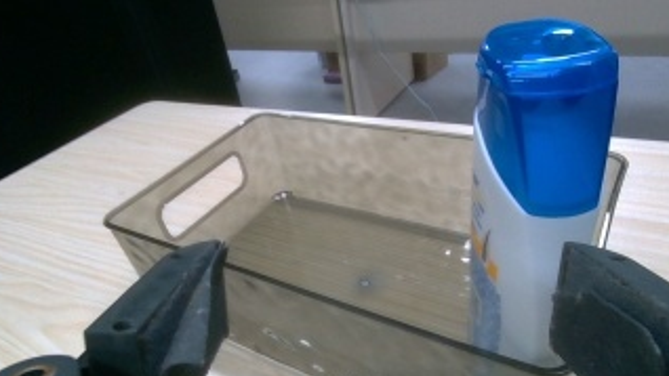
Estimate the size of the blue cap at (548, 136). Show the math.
True size ≈ 5.8 cm
Opposite edges: (548, 19), (548, 215)
Size in pixels = 215 - 19 = 196 px
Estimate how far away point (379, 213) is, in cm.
36.7
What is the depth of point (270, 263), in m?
0.34
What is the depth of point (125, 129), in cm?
60.1
